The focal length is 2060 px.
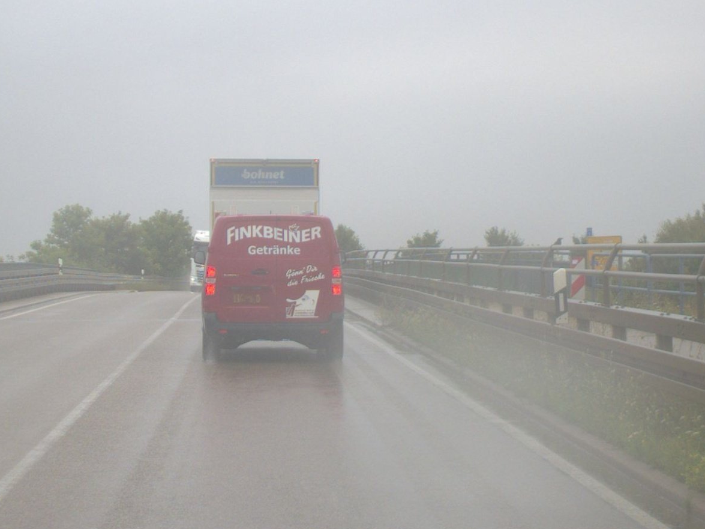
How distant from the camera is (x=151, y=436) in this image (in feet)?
52.8

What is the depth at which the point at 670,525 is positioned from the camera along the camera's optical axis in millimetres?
11126

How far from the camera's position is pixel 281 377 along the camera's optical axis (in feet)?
84.6

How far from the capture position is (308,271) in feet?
84.4

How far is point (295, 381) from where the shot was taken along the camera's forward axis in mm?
22547

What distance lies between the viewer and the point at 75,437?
51.8 ft

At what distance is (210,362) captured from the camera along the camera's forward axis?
2584 centimetres

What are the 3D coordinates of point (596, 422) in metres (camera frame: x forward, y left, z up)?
(16.18, -1.90, -1.23)

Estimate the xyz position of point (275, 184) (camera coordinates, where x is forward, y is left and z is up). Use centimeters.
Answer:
(4691, 175, 182)

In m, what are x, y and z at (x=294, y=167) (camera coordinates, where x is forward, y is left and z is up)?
(46.95, 1.31, 2.20)

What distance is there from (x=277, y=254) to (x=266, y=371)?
4.77ft

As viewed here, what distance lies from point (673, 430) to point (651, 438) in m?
1.37

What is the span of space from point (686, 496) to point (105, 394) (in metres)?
9.14

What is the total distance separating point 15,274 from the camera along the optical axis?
177 ft

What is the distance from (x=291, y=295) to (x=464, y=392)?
5303 millimetres

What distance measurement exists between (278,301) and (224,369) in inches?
49.7

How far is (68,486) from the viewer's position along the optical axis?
12772 mm

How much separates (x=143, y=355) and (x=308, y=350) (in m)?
2.64
